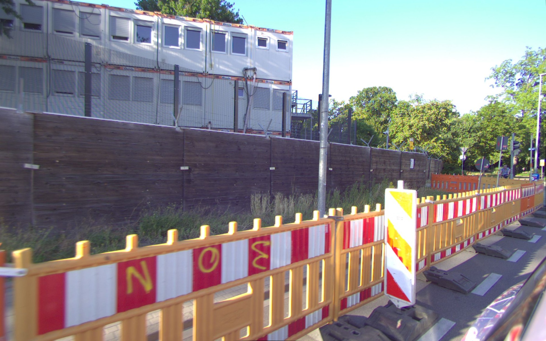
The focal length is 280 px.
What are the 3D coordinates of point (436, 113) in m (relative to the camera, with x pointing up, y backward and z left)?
(5.13, -28.18, -16.73)

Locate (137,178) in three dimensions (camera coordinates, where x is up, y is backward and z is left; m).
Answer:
(-0.22, -5.48, 2.56)

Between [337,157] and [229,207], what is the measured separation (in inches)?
172

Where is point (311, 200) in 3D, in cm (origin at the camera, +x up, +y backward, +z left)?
(-93, -829, -123)

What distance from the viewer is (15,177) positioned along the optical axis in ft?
14.3

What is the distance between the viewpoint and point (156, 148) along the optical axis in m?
5.72

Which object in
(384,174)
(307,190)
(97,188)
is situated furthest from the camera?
(384,174)

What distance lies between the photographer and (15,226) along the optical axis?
172 inches

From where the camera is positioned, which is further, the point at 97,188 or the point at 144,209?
the point at 144,209

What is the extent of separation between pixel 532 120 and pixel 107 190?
208ft

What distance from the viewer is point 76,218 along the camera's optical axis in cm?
484

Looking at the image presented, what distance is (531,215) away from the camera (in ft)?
30.1

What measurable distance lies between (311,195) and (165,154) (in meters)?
4.27

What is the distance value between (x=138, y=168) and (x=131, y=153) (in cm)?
31

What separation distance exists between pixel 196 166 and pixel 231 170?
928mm

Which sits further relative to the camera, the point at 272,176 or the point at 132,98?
the point at 132,98

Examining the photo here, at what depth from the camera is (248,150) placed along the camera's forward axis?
7.17 meters

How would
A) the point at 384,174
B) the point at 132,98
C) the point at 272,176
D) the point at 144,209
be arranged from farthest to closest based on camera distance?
the point at 132,98 → the point at 384,174 → the point at 272,176 → the point at 144,209

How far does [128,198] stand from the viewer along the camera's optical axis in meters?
5.40

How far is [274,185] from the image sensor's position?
25.3 ft

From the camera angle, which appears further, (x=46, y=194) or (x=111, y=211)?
(x=111, y=211)

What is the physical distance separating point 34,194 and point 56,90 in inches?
467

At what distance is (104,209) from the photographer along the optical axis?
5157 mm
